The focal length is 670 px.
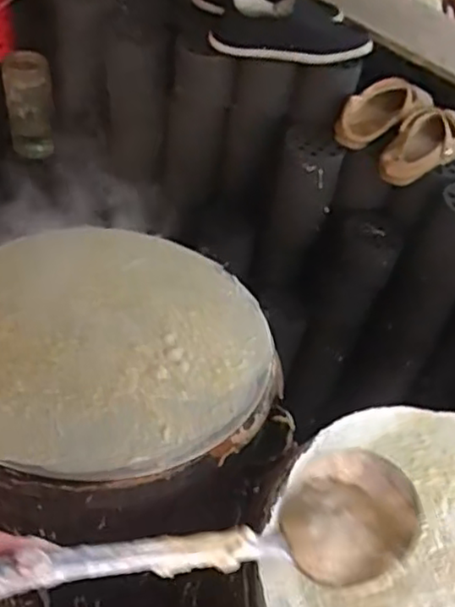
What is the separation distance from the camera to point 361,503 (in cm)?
43.2

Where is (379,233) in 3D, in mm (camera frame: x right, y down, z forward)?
(241, -102, 1097)

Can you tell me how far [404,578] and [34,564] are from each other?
33.8cm

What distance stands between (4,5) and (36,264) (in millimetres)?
1399

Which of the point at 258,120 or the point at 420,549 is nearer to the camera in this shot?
the point at 420,549

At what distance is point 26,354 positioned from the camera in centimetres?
67.6

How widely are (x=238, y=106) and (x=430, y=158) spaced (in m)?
0.322

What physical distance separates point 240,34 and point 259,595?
887mm

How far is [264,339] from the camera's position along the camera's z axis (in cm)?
75.0

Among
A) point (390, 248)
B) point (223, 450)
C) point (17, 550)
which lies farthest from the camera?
point (390, 248)

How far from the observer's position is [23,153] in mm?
1284

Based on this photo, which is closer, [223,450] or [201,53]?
[223,450]

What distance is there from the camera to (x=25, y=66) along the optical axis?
118.1 centimetres

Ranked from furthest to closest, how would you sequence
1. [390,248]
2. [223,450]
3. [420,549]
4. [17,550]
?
[390,248]
[223,450]
[420,549]
[17,550]

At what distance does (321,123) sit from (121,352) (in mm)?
640

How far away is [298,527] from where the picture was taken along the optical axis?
0.422m

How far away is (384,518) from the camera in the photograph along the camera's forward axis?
41.8cm

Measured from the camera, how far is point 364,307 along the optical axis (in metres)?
1.160

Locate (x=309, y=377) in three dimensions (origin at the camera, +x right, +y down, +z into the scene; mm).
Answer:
(155, 148, 1265)

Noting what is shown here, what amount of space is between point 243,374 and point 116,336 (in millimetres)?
142

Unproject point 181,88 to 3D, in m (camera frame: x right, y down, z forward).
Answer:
(-0.075, -0.334, 1.147)

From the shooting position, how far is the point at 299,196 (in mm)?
1165
